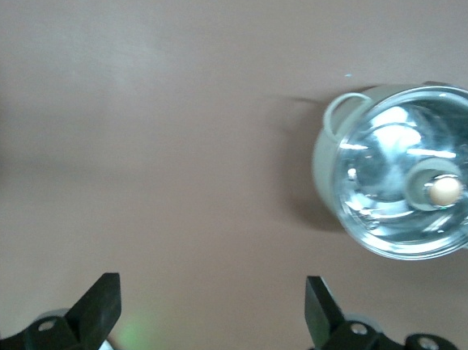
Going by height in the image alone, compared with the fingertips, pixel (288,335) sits lower.
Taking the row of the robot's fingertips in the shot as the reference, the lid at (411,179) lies above it.
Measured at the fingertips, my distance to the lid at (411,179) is 32.1 centimeters.
